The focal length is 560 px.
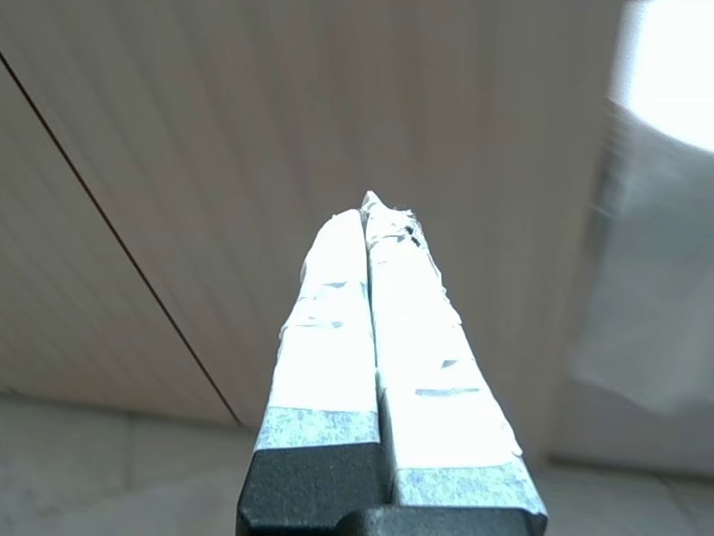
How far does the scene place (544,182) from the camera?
407mm

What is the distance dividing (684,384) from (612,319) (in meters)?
0.115

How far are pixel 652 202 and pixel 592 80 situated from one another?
136mm

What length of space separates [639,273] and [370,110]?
26.2 cm

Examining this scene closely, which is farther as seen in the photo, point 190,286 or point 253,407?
point 253,407

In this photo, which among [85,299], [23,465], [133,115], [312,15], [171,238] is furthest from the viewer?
[23,465]

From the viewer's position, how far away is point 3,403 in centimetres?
99.8

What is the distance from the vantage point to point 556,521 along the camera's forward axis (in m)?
0.739

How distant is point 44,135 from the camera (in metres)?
0.457

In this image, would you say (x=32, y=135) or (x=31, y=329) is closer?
(x=32, y=135)

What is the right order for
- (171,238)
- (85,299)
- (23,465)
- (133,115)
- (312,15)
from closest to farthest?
(312,15)
(133,115)
(171,238)
(85,299)
(23,465)

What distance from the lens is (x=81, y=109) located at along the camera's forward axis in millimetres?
430

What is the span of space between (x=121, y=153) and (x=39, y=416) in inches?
28.36

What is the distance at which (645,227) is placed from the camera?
0.447 metres

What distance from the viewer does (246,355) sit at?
676 mm

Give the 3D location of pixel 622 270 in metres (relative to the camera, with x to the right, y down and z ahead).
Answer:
(0.217, 0.002, 0.476)

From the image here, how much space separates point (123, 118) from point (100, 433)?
0.681 meters

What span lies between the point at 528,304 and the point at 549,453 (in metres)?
0.319

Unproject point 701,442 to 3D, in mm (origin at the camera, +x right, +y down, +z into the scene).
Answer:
(380, 194, 650)

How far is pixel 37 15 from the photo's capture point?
14.66 inches

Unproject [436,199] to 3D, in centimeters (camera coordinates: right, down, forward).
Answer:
(6.0, -5.2, 43.7)

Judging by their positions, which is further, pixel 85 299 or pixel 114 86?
pixel 85 299

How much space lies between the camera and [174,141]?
1.437ft
